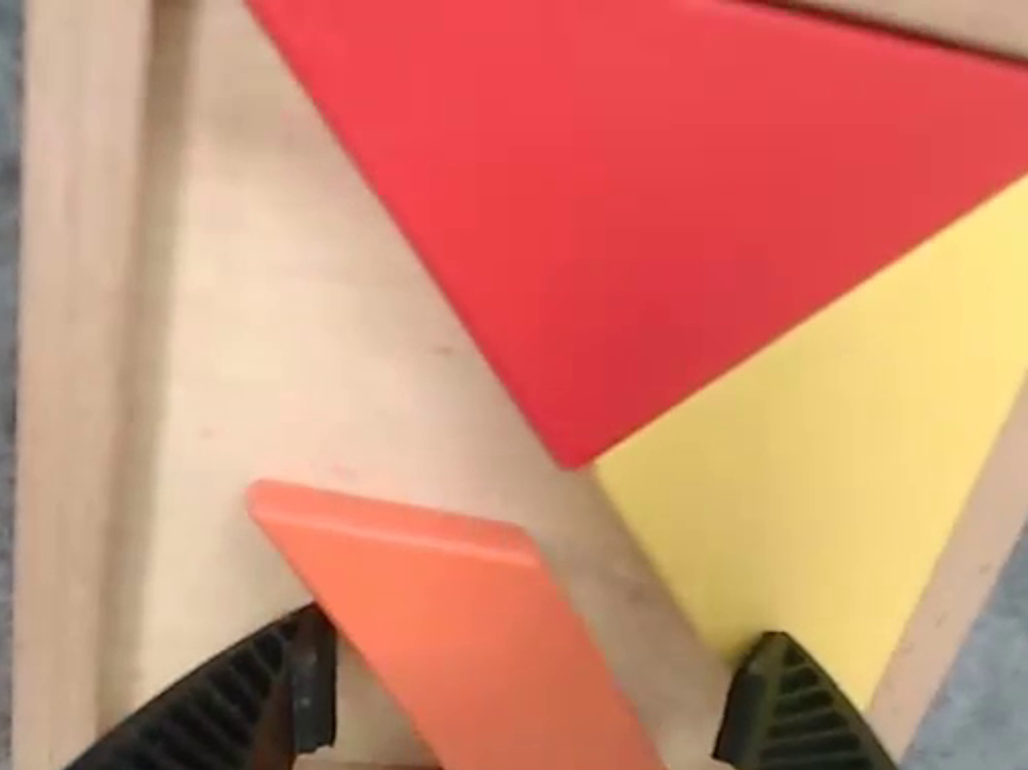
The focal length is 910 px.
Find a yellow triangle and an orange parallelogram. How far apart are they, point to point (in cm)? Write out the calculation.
Yellow triangle: at (805, 450), depth ≈ 11.0 cm
Orange parallelogram: at (470, 640), depth ≈ 11.5 cm
Difference in the image plane ≈ 4.6 cm
Depth difference = 11.5 - 11.0 = 0.5 cm
Distance = sqrt(difference in the image plane^2 + depth difference^2) = sqrt(4.6^2 + 0.5^2) = 4.6 cm
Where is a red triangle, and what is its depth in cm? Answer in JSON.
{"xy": [643, 183], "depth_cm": 9.7}
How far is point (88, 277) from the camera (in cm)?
9.5
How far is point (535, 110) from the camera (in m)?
0.09
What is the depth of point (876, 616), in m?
0.12
